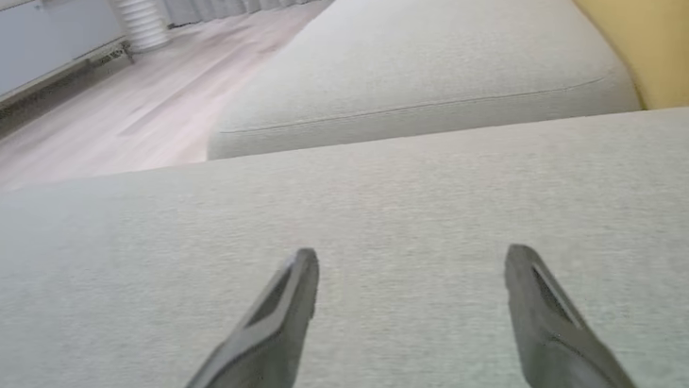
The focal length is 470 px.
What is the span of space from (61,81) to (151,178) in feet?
9.889

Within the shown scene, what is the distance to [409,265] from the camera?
223 mm

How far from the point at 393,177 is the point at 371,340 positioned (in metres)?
0.141

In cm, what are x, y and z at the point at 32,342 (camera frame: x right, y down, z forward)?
(-16.4, 7.9, 25.9)

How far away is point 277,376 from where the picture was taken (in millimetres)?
79

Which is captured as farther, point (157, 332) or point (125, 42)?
point (125, 42)

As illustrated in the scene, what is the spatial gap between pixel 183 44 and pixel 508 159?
3308 millimetres

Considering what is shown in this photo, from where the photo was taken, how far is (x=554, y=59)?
1.726 ft

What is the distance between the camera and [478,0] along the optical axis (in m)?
0.757

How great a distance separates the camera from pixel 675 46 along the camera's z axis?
1.445 ft

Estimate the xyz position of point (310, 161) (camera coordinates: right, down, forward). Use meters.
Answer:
(-0.026, -0.025, 0.379)

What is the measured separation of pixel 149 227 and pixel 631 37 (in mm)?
577

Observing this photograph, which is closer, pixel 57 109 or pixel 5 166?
pixel 5 166

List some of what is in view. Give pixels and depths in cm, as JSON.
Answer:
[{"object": "pale wooden floor", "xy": [176, 103], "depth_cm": 206.3}]

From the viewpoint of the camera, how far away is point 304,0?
3.662 metres

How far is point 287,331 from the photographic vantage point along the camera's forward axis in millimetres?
82

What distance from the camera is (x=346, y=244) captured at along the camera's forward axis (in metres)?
0.253

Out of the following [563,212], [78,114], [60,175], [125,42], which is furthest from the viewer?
[125,42]
